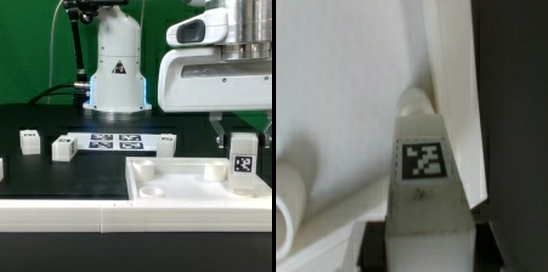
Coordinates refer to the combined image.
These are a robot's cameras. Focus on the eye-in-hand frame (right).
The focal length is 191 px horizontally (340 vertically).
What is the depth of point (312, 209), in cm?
16.8
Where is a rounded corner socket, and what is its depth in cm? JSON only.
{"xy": [416, 103], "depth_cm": 13.4}
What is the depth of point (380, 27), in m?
0.146
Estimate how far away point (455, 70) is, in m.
0.132
